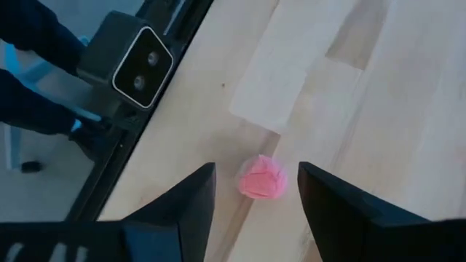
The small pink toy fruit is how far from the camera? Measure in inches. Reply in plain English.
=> Around 5.7in.
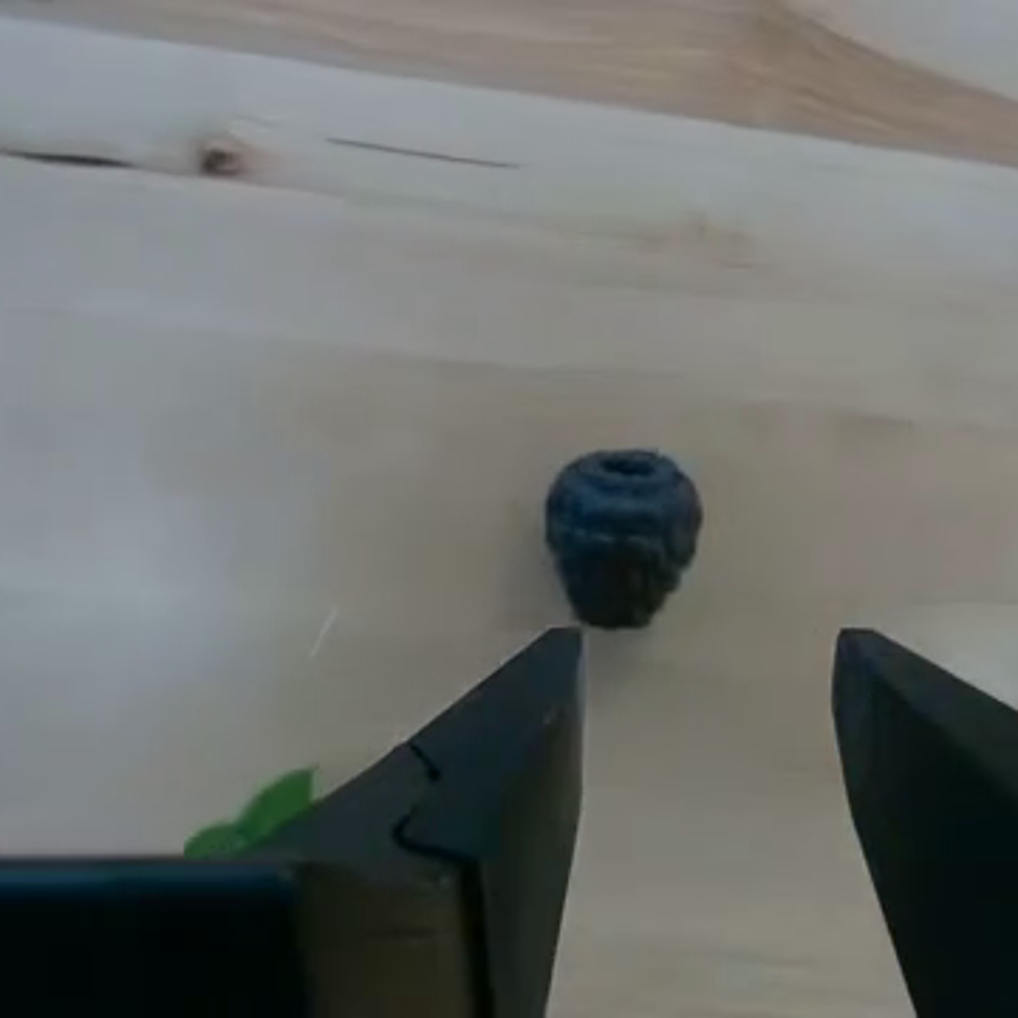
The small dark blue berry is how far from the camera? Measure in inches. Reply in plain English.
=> Around 5.1in.
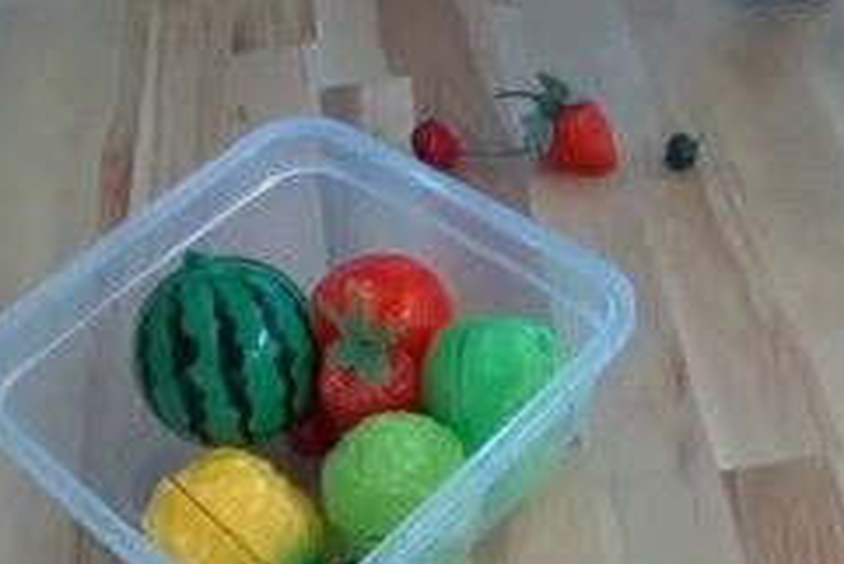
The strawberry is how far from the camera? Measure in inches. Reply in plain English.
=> Around 19.6in.
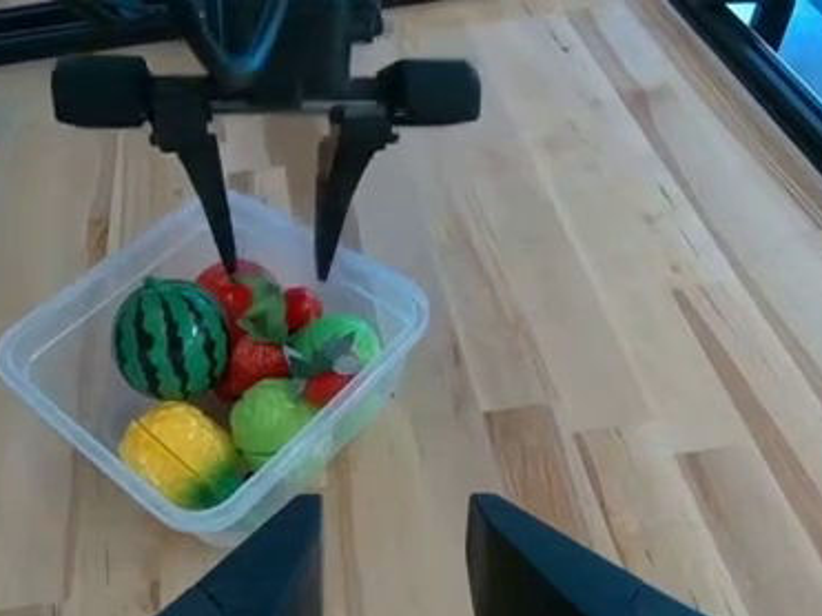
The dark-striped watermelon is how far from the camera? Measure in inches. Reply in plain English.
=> Around 14.5in.
